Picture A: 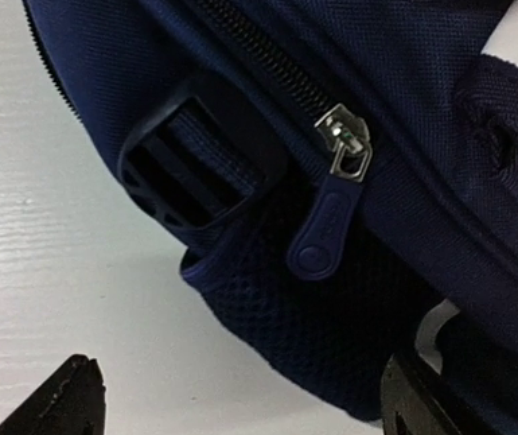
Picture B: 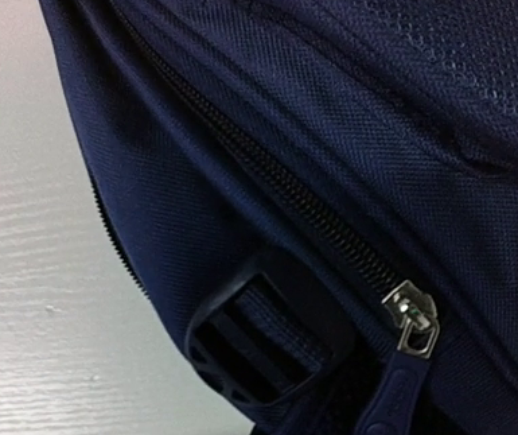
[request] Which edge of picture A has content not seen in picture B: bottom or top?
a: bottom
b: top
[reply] a
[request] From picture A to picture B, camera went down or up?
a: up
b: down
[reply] a
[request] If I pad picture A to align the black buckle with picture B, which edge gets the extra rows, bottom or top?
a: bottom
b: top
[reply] b
